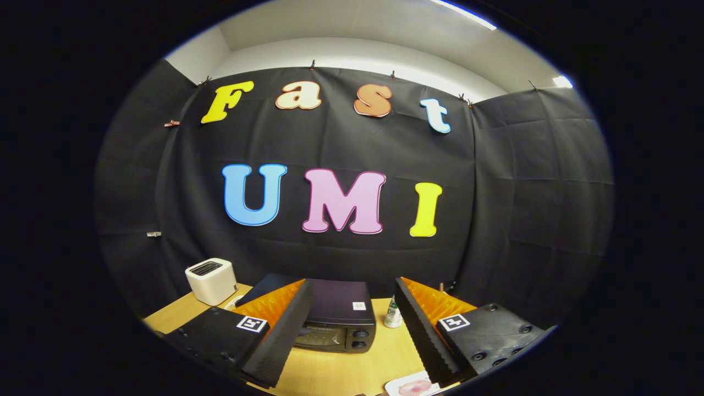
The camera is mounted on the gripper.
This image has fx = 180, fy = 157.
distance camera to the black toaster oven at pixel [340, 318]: 0.330 m.
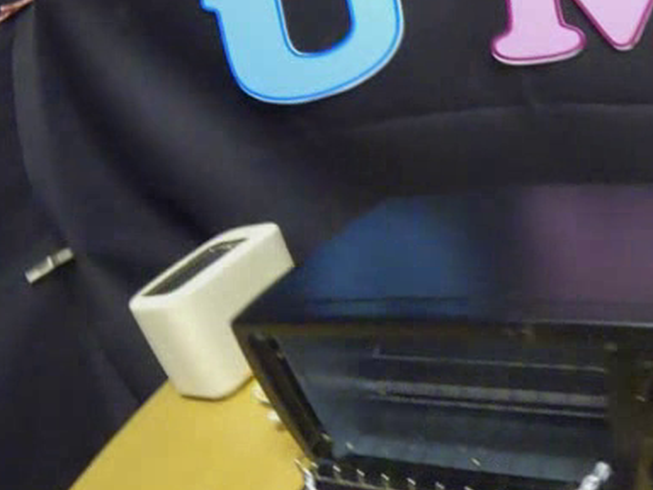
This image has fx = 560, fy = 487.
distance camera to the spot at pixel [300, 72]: 0.820 m.
